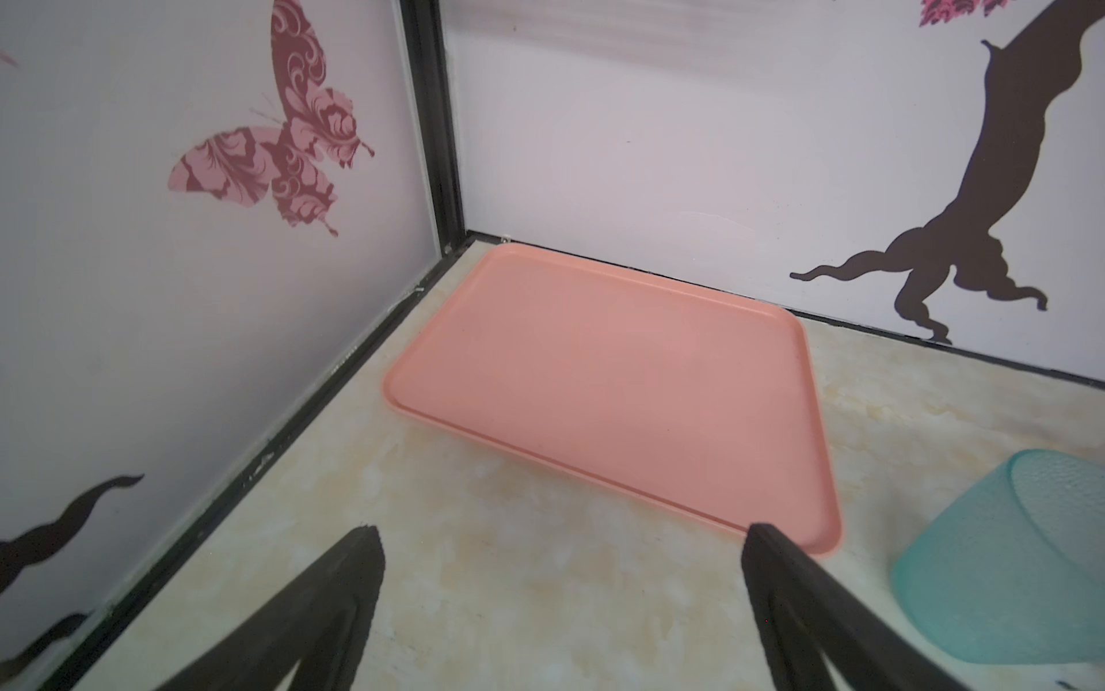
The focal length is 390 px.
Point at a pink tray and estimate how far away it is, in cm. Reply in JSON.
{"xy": [639, 380], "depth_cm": 37.6}
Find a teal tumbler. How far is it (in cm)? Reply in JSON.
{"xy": [999, 577], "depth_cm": 20.4}
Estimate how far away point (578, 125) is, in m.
0.454
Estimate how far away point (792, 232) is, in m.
0.455
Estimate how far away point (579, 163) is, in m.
0.479
